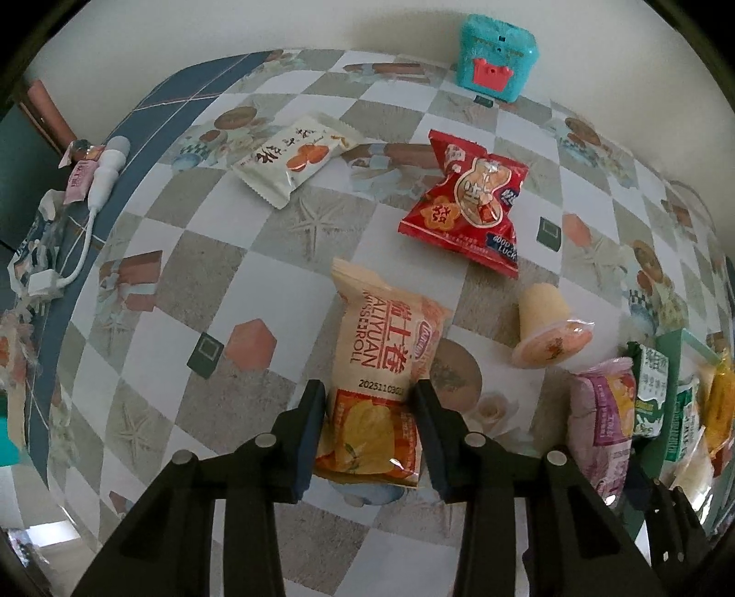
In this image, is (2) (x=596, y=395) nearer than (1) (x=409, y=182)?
Yes

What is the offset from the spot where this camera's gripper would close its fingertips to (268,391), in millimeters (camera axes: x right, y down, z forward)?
(-52, 7, 12)

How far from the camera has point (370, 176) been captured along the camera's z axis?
0.591 feet

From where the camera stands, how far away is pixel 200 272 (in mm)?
164

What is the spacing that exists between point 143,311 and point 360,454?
0.180 meters

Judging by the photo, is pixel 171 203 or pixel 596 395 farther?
pixel 171 203

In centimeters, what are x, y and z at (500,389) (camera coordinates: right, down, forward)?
(7.4, 4.1, 13.9)

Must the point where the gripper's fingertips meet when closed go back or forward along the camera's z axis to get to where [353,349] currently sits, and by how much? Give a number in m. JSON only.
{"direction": "back", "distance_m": 0.021}

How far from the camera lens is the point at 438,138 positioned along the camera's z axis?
0.481 feet

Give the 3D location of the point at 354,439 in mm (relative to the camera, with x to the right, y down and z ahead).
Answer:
(-4, 46, 97)

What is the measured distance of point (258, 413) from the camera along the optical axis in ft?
0.456

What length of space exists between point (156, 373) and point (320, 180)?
0.570 feet

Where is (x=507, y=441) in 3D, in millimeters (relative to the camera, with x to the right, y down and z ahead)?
(78, 70, 131)

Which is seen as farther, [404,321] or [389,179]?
[389,179]

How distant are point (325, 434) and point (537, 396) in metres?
0.120

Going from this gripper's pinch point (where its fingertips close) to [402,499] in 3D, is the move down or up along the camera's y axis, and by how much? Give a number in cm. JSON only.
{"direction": "down", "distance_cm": 6.2}

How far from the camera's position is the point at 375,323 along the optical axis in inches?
4.40

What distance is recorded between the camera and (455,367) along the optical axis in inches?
5.65

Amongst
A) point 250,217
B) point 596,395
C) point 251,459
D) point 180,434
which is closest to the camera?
point 251,459

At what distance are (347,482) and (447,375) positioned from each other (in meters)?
0.075

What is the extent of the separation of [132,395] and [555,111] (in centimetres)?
49.9

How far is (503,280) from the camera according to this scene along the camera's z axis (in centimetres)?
15.6

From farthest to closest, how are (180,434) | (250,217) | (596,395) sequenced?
(250,217) > (180,434) > (596,395)

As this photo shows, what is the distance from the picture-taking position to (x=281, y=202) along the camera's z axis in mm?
169

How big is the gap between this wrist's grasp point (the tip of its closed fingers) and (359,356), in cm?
3.0

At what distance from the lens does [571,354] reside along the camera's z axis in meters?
0.125

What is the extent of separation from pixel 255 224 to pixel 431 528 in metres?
0.215
